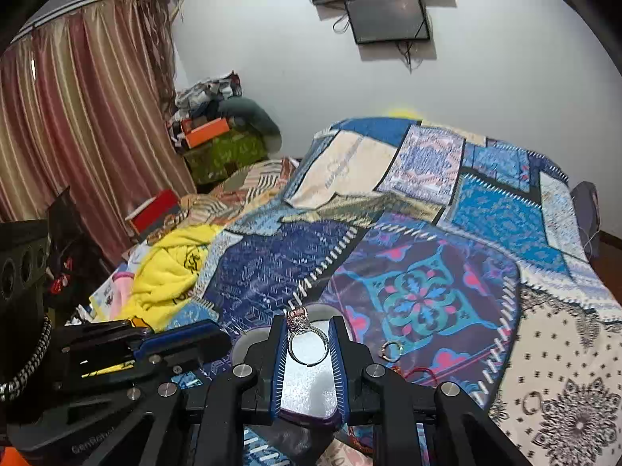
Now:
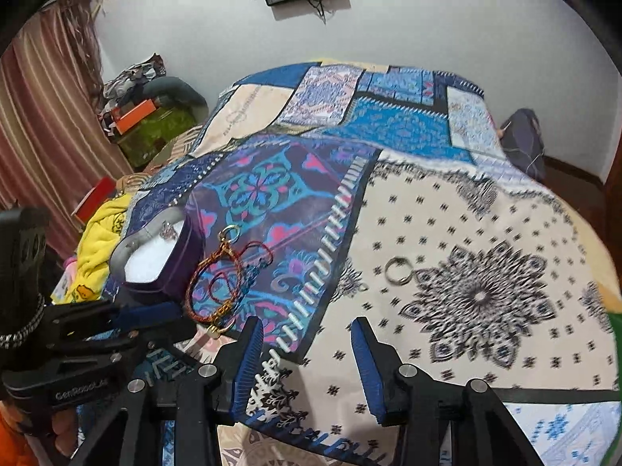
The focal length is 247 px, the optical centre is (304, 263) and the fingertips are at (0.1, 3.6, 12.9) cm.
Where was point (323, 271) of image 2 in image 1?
[479, 402]
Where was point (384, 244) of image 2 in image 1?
[526, 378]
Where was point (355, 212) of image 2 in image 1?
[511, 346]
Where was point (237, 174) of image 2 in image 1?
[390, 270]
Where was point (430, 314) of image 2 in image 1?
[550, 441]
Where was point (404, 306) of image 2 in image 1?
[535, 434]
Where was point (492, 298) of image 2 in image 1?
[586, 427]
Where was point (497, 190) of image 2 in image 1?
[599, 324]
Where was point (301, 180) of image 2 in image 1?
[467, 302]
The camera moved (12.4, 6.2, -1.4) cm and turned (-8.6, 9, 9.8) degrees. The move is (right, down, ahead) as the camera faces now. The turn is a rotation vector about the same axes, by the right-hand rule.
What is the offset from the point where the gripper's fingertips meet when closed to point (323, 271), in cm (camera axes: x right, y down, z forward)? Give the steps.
Match in image 1: (479, 402)
Lens distortion: too large to triangulate
Estimated depth ≈ 19.3 cm
Right of the camera = (x − centre x) × depth ÷ focal length = (323 − 304) × 19.3 ÷ 247 = 1.5 cm
Down from the camera = (y − centre y) × depth ÷ focal length = (271 − 263) × 19.3 ÷ 247 = 0.6 cm
From the fingertips = (right, down, depth) − fingertips = (1.5, 0.6, 19.3) − (0.1, 3.6, 12.9) = (1.4, -3.0, 6.4) cm
Is that point where the fingertips would close? no
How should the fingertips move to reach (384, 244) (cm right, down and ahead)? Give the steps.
Match in image 1: (526, 378)
Lens distortion: too large to triangulate
Estimated depth ≈ 18.9 cm
Right of the camera ≈ 6.4 cm
Down from the camera ≈ -1.5 cm
From the fingertips = (right, down, depth) − fingertips = (6.4, -1.5, 18.9) − (0.1, 3.6, 12.9) = (6.3, -5.1, 6.0) cm
Is that point where the fingertips would close? no
